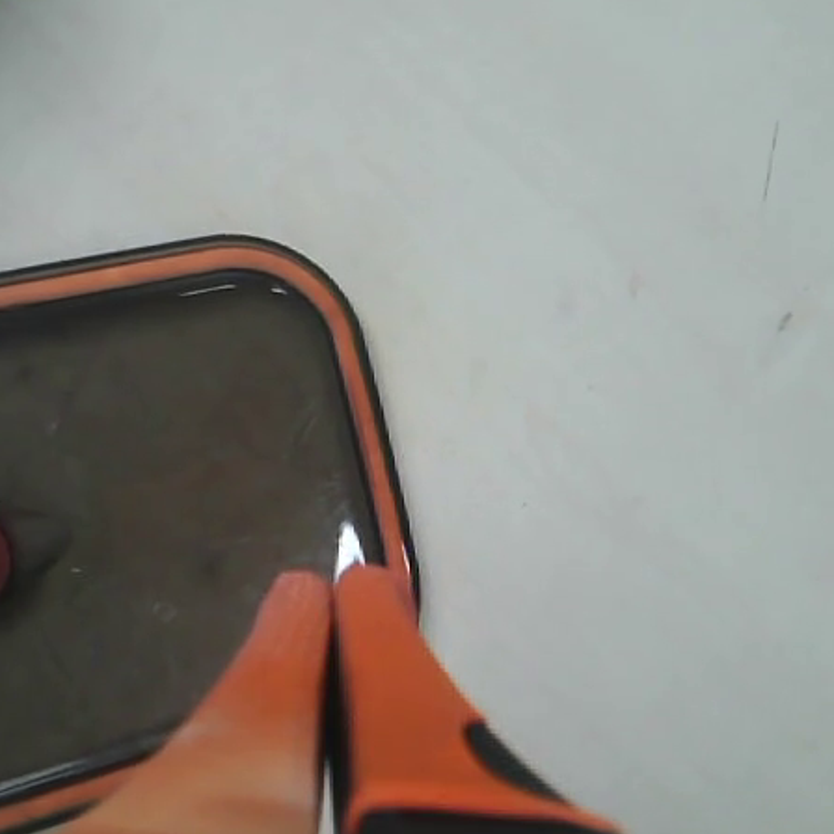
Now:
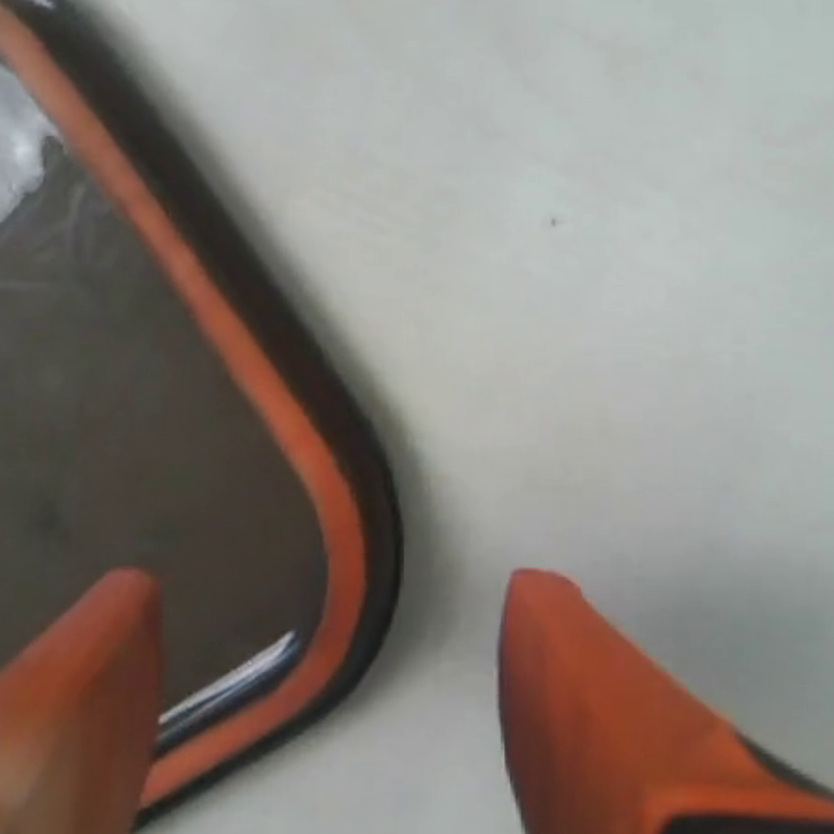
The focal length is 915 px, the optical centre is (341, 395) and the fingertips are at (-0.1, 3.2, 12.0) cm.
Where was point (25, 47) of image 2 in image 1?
[344, 332]
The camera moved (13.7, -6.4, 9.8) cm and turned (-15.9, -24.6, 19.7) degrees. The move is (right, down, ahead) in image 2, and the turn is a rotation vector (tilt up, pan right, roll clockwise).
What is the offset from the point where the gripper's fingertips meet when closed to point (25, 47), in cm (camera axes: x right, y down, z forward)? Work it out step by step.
In image 1: (344, 332)
Lens distortion: small
Corrected for the turn = (344, 332) rotated by (15.9, 24.6, -19.7) degrees = (696, -26)
Shift in x = 696 − 25 = 671 px
Pixels from centre = 696 − 341 = 355 px
Depth = (focal length × move right − pixels from centre × move ahead) ÷ shift = (915 × 13.7 − 355 × 9.8) ÷ 671 = (12535.5 − 3479) ÷ 671 = 9056.5 ÷ 671 = 13.5 cm
Right of the camera = (x − centre x) × depth ÷ focal length = (25 − 341) × 13.5 ÷ 915 = -4.7 cm
Down from the camera = (y − centre y) × depth ÷ focal length = (47 − 395) × 13.5 ÷ 915 = -5.1 cm
From the fingertips = (right, down, depth) − fingertips = (-4.7, -5.1, 13.5) − (-0.1, 3.2, 12.0) = (-4.6, -8.3, 1.5) cm
Between the fingers? no
